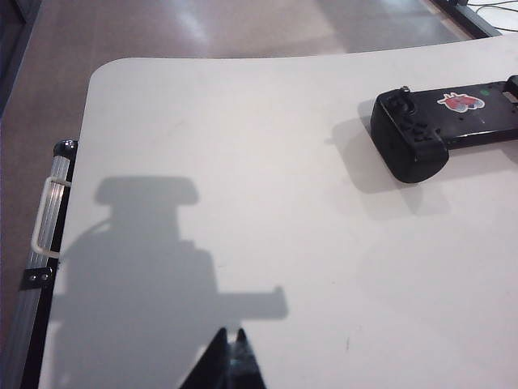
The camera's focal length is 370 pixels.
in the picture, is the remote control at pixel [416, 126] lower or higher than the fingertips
The remote control at pixel [416, 126] is higher in the picture.
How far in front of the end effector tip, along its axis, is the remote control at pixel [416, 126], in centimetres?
Only counting the approach direction, the remote control at pixel [416, 126] is forward of the fingertip plane by 28.7 cm.
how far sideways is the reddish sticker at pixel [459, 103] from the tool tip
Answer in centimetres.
The left/right gap between the gripper fingers and the reddish sticker at pixel [459, 103] measures 21.8 cm right.
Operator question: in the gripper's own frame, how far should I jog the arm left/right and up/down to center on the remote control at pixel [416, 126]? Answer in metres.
The alignment correction needed for the remote control at pixel [416, 126] in the gripper's frame is 0.154 m right and 0.037 m down.
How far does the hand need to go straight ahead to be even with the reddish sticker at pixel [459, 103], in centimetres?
The gripper's remaining advance to be level with the reddish sticker at pixel [459, 103] is 34.0 cm.
